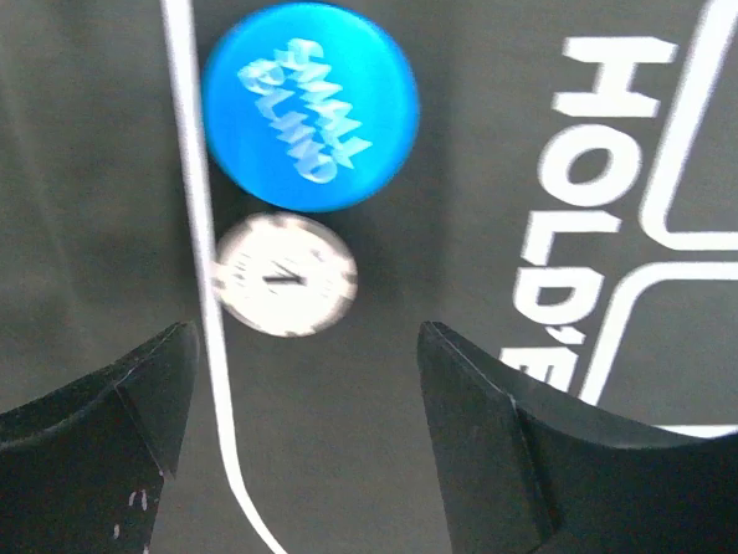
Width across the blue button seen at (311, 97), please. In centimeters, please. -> About 5.2 centimeters
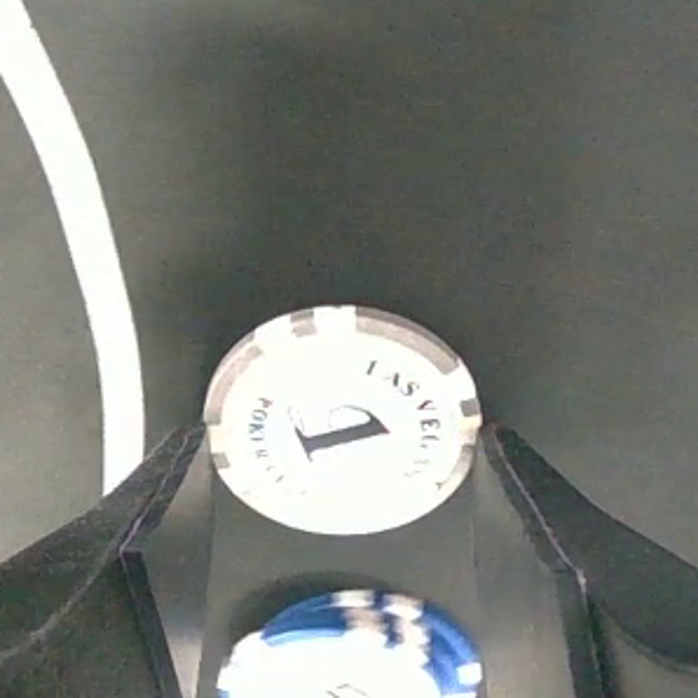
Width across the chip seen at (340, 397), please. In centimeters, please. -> About 4.0 centimeters
